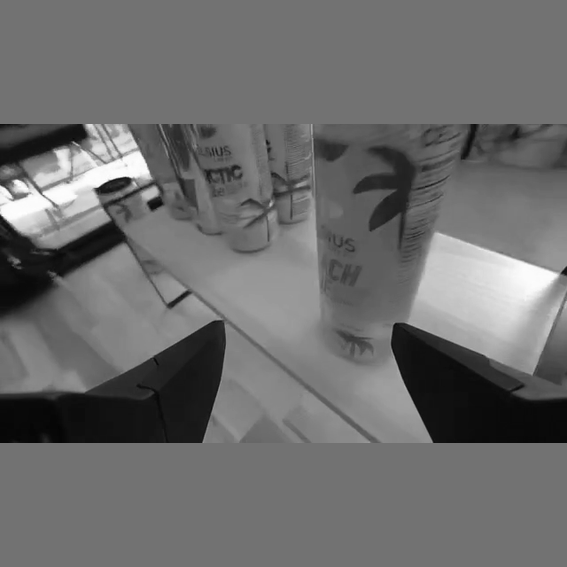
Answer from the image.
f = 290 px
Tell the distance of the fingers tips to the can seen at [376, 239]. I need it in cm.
approx. 4.6 centimetres
